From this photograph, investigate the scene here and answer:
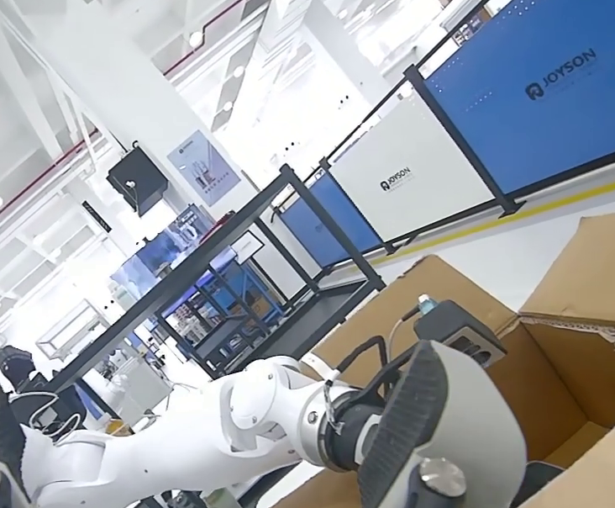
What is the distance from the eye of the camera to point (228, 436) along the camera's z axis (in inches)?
14.57

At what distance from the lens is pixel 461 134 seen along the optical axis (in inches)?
119.90

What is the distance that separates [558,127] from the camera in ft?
8.585

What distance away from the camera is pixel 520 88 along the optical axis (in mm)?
2616

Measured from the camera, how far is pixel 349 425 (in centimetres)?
30.4

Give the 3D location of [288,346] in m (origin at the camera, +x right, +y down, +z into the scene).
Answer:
(-0.050, 0.241, 0.981)

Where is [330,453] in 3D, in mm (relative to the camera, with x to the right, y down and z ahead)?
(18, 159, 305)

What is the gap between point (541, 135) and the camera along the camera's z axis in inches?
107.13

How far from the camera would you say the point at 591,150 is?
2584mm

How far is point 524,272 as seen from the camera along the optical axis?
2.222 metres

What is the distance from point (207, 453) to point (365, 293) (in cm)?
70.7

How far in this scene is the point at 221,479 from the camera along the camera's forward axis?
1.265 ft

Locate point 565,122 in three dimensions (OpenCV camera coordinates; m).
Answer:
(1.357, -0.673, 2.575)
